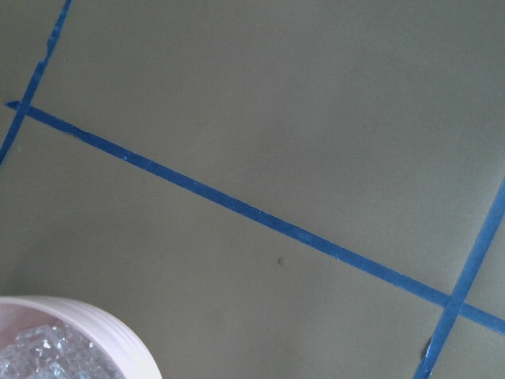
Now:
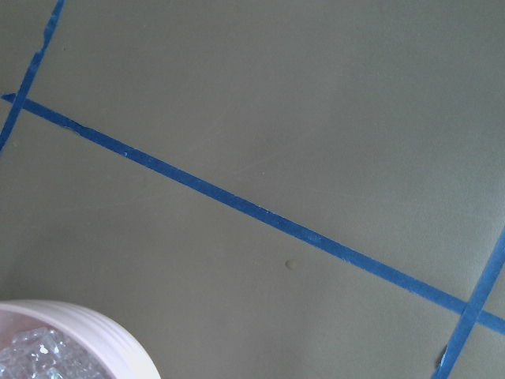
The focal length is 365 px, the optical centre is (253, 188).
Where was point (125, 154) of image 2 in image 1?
[124, 158]
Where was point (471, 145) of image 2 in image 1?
[451, 147]
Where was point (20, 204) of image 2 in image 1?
[24, 207]
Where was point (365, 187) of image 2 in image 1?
[353, 187]
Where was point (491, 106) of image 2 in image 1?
[469, 111]
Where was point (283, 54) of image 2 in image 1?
[274, 63]
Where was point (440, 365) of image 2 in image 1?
[426, 356]
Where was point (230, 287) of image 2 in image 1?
[226, 283]
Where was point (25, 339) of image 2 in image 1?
[28, 335]
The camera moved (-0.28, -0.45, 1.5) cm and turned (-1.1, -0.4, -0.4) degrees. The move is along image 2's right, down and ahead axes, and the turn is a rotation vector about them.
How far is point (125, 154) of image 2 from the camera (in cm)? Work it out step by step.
Same point in image 1: (124, 158)
Lens distortion: small
Corrected for the turn = (124, 158) rotated by (1.1, 0.4, 0.4) degrees = (127, 150)
Shift in y = 150 − 154 = -4 px, too small to triangulate
Depth by eye ≈ 30.1 cm
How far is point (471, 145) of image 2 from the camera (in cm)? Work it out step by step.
Same point in image 1: (451, 147)
Lens distortion: small
Corrected for the turn = (451, 147) rotated by (1.1, 0.4, 0.4) degrees = (455, 141)
Shift in x = 455 − 471 = -16 px
Pixels from centre = 455 − 253 = 202 px
Depth = (focal length × move right − pixels from centre × move ahead) ÷ shift = (365 × (-0.28) − 202 × 1.5) ÷ (-16) = (-102.2 − 303) ÷ (-16) = -405.2 ÷ (-16) = 25.3 cm
